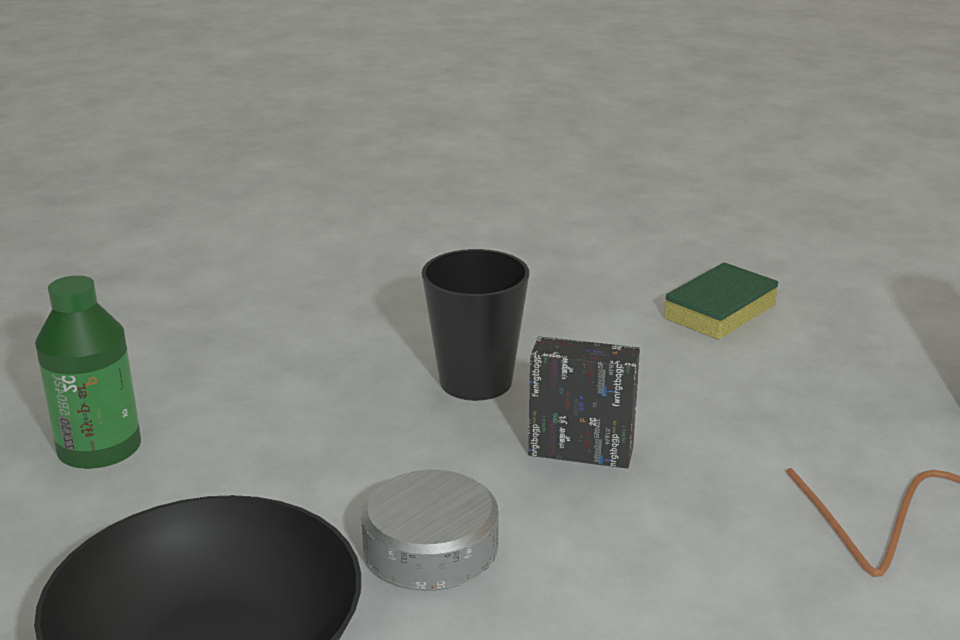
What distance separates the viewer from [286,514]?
29.72 inches

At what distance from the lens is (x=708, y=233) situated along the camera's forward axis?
1.22 metres

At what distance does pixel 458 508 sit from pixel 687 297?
360 millimetres

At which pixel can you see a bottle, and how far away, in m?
(86, 378), 0.832 m

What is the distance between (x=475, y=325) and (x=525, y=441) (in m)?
0.09

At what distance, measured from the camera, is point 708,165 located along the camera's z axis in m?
1.38

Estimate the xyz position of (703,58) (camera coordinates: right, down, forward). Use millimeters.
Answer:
(315, -368, 1748)

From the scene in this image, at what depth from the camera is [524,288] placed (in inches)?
35.88

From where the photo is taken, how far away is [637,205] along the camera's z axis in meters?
1.28

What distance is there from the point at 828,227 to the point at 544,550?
58.8 centimetres

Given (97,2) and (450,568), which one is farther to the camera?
(97,2)

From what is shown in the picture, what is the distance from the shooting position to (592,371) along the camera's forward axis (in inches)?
32.79

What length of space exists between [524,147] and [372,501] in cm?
73.9

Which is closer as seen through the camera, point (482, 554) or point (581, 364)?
point (482, 554)

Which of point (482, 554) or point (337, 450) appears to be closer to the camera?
point (482, 554)

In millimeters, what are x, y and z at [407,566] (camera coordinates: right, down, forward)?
(-43, 147, 739)

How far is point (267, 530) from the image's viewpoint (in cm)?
75.8

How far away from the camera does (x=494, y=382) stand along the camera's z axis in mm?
937

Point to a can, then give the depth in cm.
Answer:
(430,529), 74.7 cm
